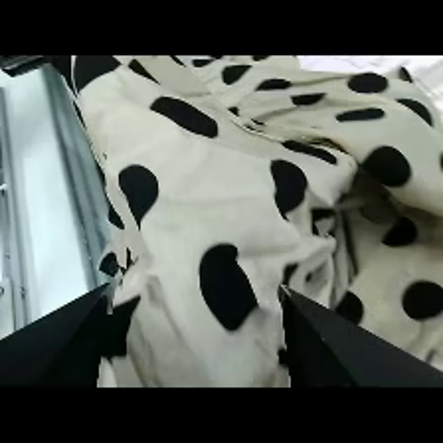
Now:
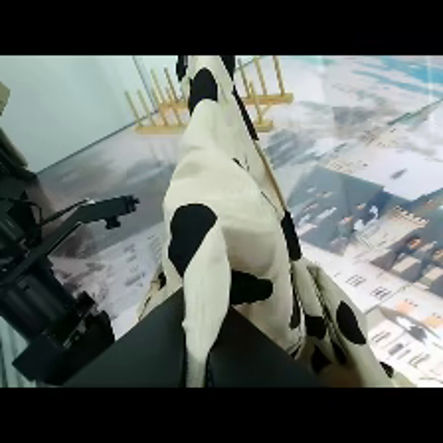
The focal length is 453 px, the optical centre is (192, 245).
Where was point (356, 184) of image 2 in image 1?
out of view
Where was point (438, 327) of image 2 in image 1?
out of view
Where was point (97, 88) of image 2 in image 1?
out of view
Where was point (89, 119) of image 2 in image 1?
out of view
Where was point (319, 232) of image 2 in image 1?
out of view
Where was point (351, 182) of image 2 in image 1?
out of view
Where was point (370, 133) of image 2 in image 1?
out of view
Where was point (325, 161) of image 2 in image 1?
out of view
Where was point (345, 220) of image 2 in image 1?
out of view
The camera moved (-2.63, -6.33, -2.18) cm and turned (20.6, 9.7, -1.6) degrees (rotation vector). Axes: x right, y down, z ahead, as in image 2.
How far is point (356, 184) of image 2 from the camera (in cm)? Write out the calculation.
Same point in image 1: out of view, so can't triangulate
Depth ≈ 64.1 cm
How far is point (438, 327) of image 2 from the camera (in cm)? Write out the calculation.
Same point in image 1: out of view, so can't triangulate
Depth ≈ 43.5 cm
